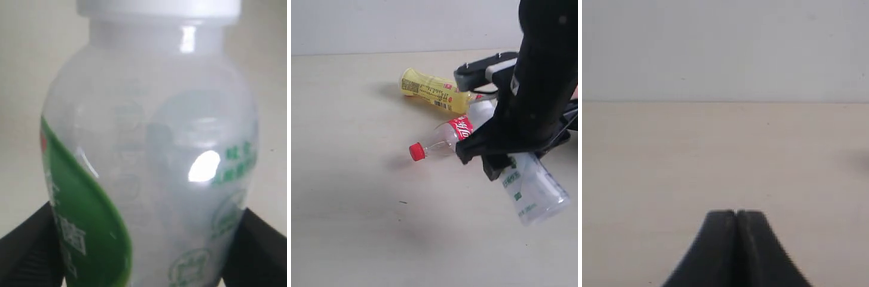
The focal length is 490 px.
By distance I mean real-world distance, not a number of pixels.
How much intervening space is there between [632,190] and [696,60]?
24.0 centimetres

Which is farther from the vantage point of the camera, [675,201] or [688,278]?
[675,201]

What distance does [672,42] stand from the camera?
0.671 m

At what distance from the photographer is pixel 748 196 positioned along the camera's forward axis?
50.9cm

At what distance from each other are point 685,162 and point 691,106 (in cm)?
16.0

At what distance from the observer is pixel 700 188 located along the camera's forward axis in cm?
52.4

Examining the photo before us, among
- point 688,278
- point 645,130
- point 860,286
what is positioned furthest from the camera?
point 645,130

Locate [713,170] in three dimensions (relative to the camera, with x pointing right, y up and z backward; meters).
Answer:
(-0.013, -0.030, -0.553)

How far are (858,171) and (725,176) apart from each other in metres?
0.149

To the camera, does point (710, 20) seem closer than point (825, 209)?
No

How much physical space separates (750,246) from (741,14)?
0.585 metres

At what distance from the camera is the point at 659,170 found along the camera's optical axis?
0.553 m

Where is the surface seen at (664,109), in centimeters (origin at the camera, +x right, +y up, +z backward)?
(-8.7, 4.8, -69.8)

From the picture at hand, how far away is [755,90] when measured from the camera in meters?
0.715

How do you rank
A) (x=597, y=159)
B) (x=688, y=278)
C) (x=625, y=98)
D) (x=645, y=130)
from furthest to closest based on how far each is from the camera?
1. (x=625, y=98)
2. (x=645, y=130)
3. (x=597, y=159)
4. (x=688, y=278)

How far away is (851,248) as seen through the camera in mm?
440

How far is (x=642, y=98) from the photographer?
71.7cm

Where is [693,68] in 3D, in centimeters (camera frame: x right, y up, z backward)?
(-4.5, 10.5, -69.3)

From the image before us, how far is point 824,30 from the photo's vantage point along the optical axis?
666mm

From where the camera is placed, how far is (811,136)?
2.059 feet

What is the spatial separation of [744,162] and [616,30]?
257mm

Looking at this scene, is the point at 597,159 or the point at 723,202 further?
the point at 597,159

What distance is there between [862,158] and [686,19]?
28.9 centimetres
